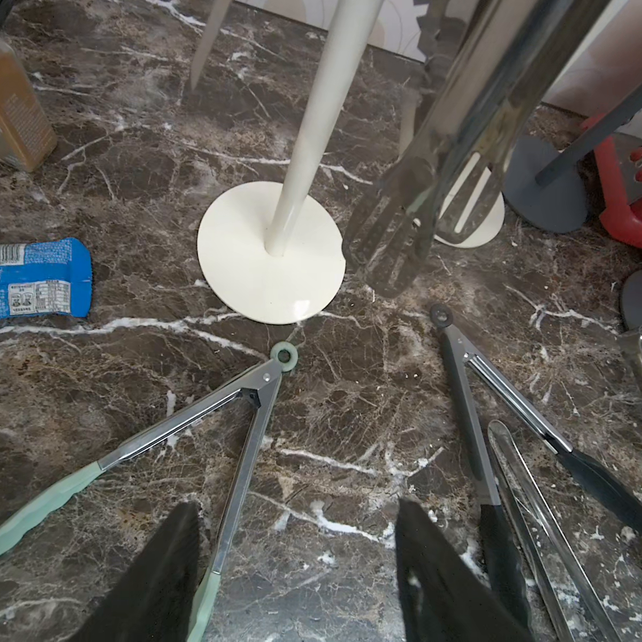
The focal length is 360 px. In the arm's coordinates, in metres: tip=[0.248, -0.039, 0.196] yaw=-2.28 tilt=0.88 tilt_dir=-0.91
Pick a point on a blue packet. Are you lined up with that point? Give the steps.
Blue packet: pixel (16, 279)
Spot straight below the gripper: (238, 495)
Offset right in the picture: about -0.170 m
Offset up in the picture: about 0.138 m
Picture right, in the arm's axes = (cos(yaw), sin(yaw)) = (cos(-2.28), sin(-2.28)) = (-0.651, -0.759)
Picture up, in the arm's axes = (-sin(yaw), cos(yaw)) = (0.759, -0.651)
Move = offset right * picture right + offset up * picture up = -0.170 * (-0.651, -0.759) + 0.138 * (0.759, -0.651) = (0.215, 0.039) m
Goal = tip + move = (0.248, -0.039) + (0.215, 0.039) = (0.463, 0.000) m
Length of the move = sqrt(0.215^2 + 0.039^2) = 0.219 m
Lined up (within 0.02 m)? 0.219 >= 0.02, so no
